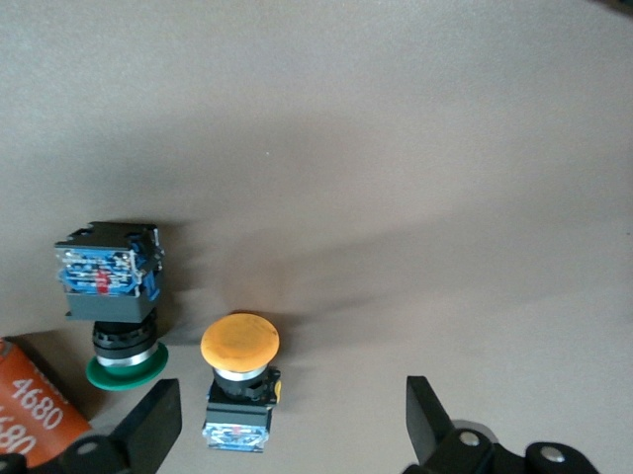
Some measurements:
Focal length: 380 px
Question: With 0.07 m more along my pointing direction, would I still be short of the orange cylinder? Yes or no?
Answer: No

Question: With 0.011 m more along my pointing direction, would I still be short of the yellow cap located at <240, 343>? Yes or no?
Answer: Yes

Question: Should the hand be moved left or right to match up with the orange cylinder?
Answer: left

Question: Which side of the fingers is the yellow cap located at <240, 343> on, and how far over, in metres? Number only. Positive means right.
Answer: -0.029

